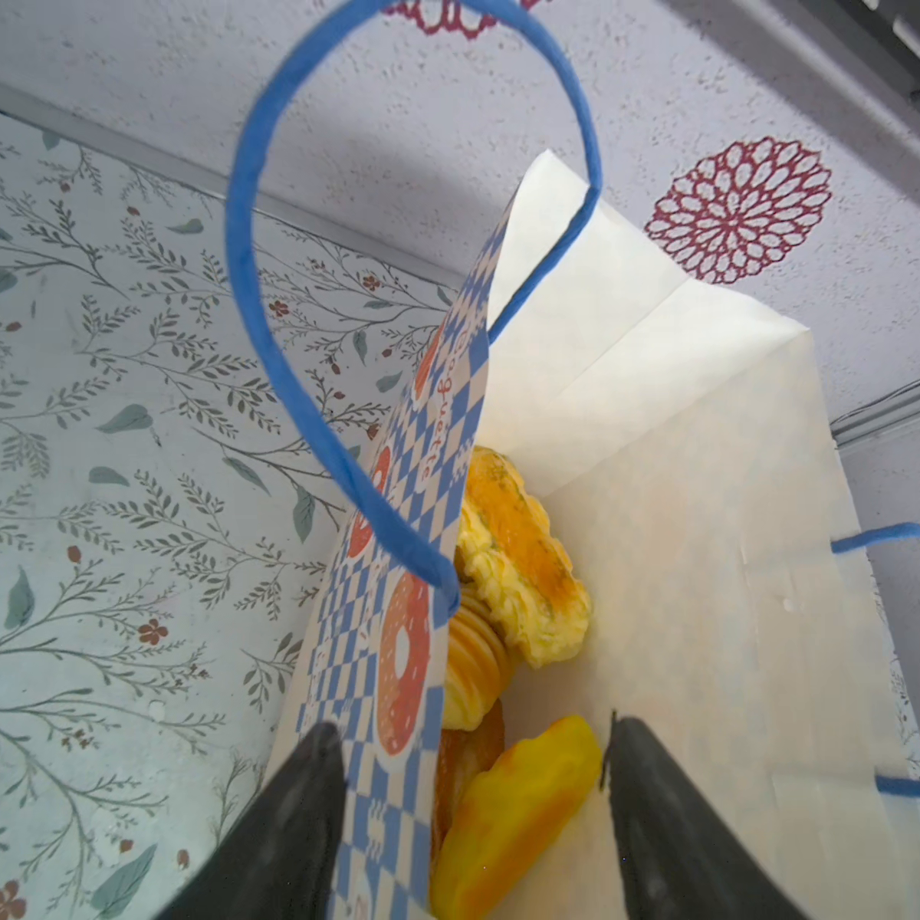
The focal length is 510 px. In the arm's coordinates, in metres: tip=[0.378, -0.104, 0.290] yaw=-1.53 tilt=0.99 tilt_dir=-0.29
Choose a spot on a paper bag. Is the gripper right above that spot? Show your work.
Paper bag: at (652, 407)
Where the gripper would land: (372, 741)
Gap right in the picture ~ 0.157 m
Gap up in the picture ~ 0.157 m
Picture right, in the arm's axes = (cos(yaw), sin(yaw)) = (cos(-1.53), sin(-1.53)) = (0.041, -0.999)
Picture up, in the arm's axes = (-sin(yaw), cos(yaw)) = (0.999, 0.041)
Move = gap right * picture right + gap up * picture up = 0.157 * (0.041, -0.999) + 0.157 * (0.999, 0.041) = (0.163, -0.150) m
Target = tip + move = (0.378, -0.104) + (0.163, -0.150) = (0.541, -0.254) m
Distance to move = sqrt(0.163**2 + (-0.150)**2) = 0.222 m
Lined up (within 0.02 m)? 0.222 >= 0.02, so no
